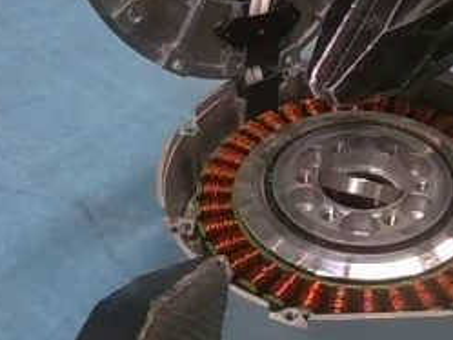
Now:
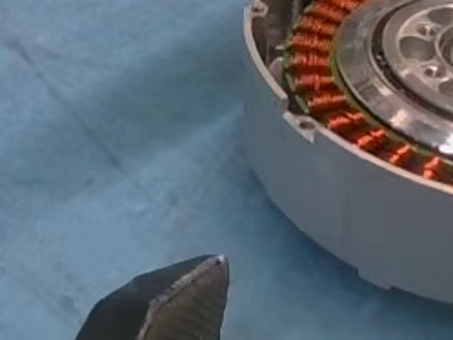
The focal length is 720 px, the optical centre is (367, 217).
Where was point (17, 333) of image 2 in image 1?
out of view
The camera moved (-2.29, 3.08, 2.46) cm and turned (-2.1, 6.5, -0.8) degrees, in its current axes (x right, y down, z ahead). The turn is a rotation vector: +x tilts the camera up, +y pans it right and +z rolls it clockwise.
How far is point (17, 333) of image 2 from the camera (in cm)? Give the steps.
In image 1: out of view, so can't triangulate
Estimated depth ≈ 12.7 cm
